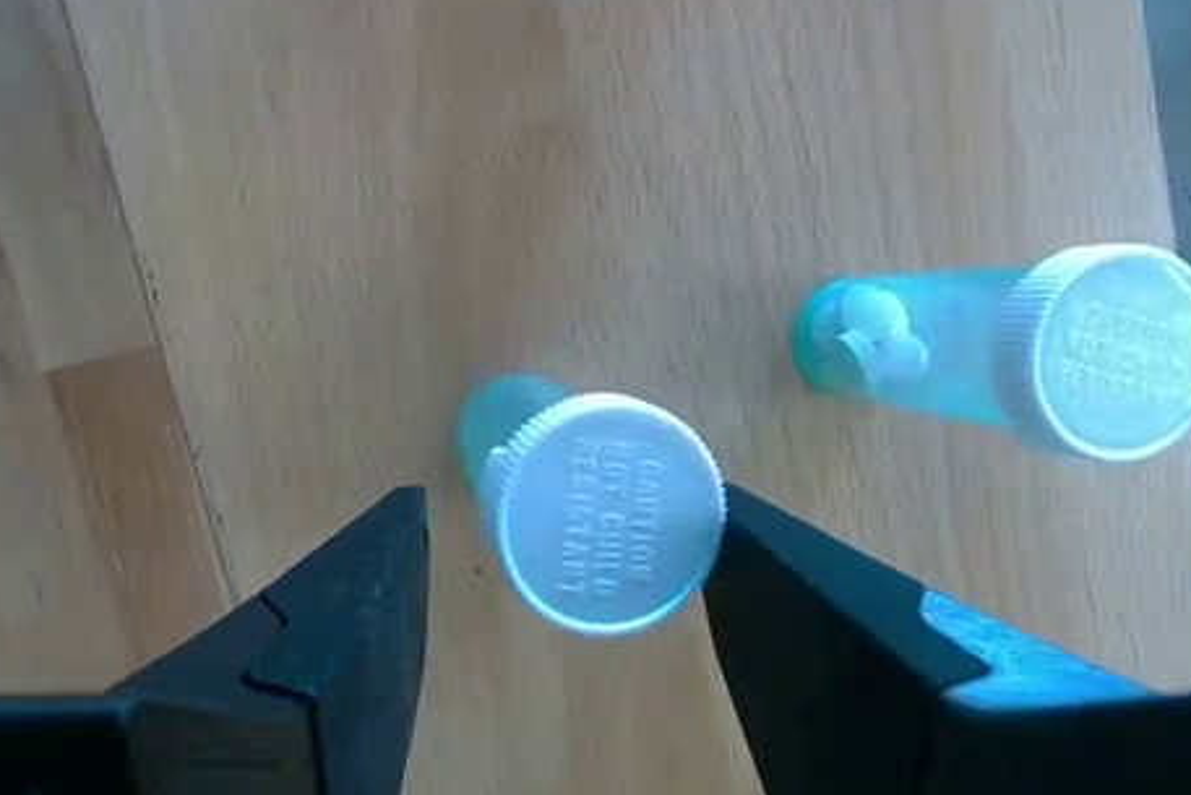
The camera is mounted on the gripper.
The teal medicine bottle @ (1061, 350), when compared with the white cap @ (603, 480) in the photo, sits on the right.
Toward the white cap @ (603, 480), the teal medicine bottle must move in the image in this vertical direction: down.
